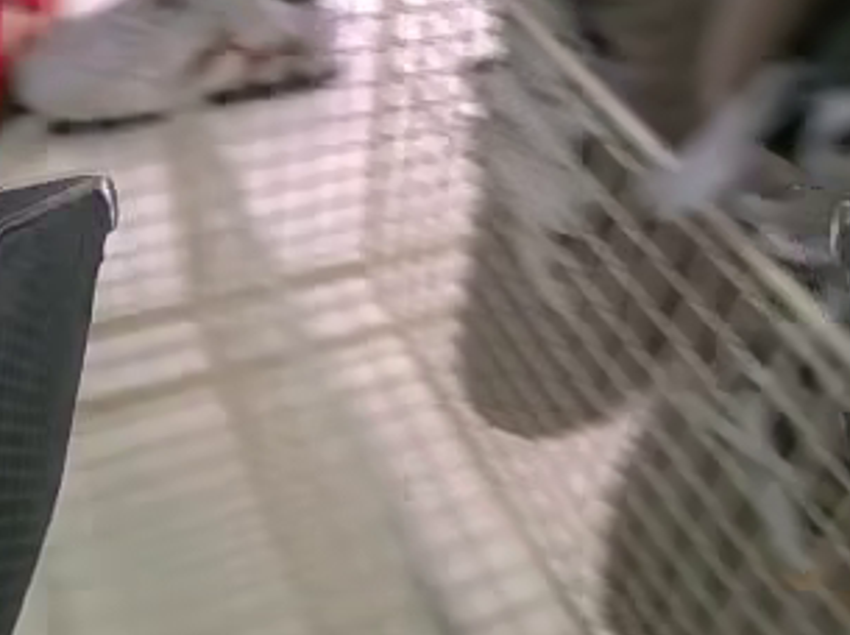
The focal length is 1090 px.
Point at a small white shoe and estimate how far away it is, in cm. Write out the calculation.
Pixel: (232, 29)
Edges: (18, 64), (325, 9)
Size in the image = √((325 - 18)² + (64 - 9)²) = 312 px
True size ≈ 14.5 cm
Depth = focal length · true size / size in the image = 1090 · 14.5 / 312 = 50.7 cm
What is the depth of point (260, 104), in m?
0.539
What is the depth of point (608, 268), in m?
0.273
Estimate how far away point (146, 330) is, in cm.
42.1
